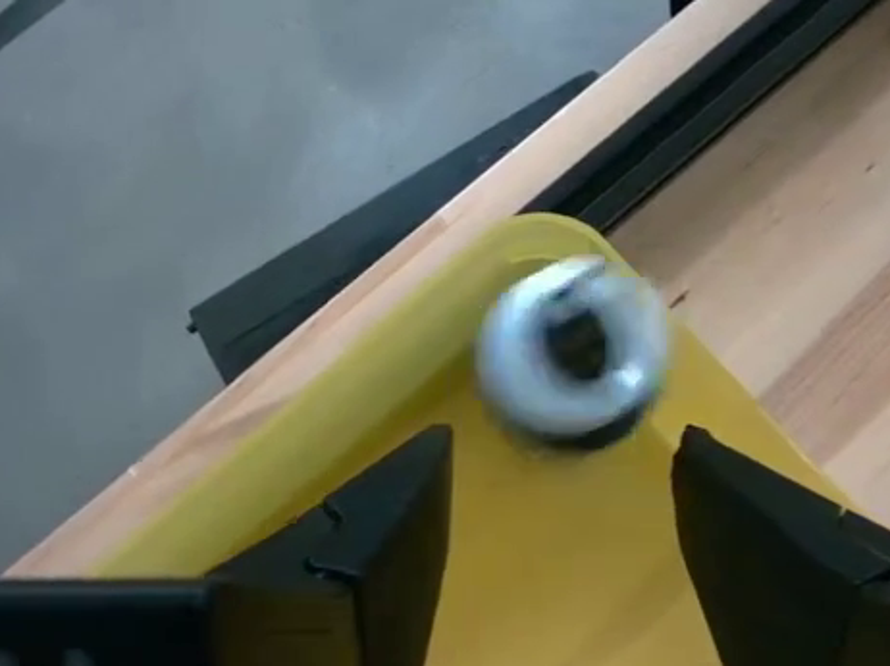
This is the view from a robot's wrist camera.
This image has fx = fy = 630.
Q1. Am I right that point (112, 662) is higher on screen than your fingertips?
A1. No.

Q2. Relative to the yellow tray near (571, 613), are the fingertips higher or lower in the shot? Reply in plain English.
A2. In the shot, the fingertips appear higher than the yellow tray near (571, 613).

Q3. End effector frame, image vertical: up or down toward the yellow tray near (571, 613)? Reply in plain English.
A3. Down, as the camera sees it.

